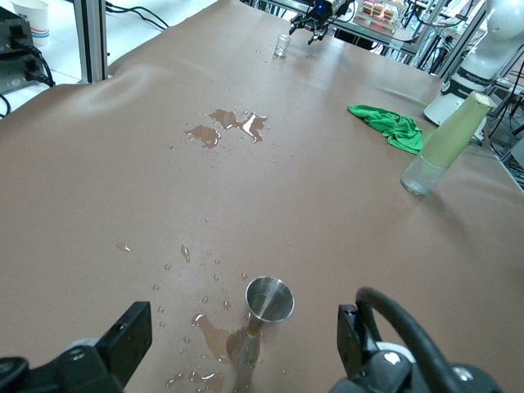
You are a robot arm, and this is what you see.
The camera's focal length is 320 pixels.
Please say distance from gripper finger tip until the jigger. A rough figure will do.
16 cm
